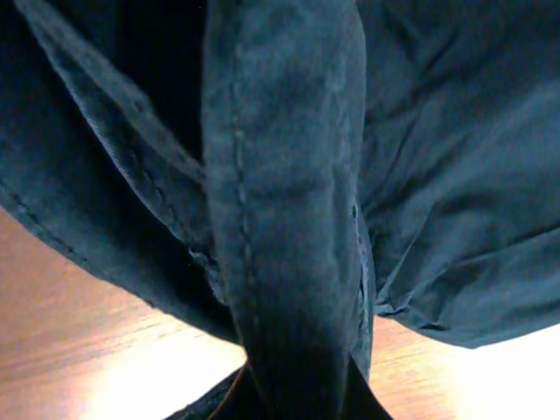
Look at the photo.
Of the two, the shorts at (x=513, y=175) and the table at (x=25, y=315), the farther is the table.
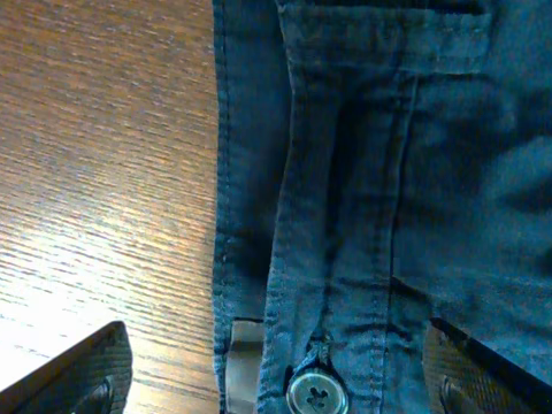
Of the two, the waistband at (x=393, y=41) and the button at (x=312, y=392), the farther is the button.
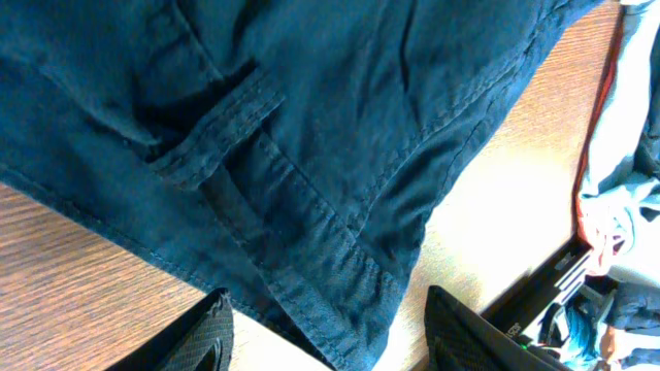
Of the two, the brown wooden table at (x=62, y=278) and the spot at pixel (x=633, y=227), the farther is the spot at pixel (x=633, y=227).
